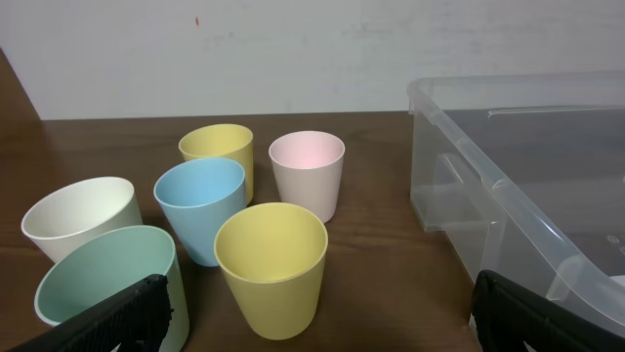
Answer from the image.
<question>Which way should I push the green cup at (131,253) to get it farther from the yellow cup at (271,238): left or right, from the camera's view?</question>
<answer>left</answer>
<question>After turning the image a quarter turn counterclockwise, would the yellow cup at (271,238) sit below or above the green cup at (131,253)?</question>
<answer>above</answer>
<question>In the picture, is moving to the container at (548,121) from the centre a move towards or away from the left edge?</question>
<answer>away from</answer>
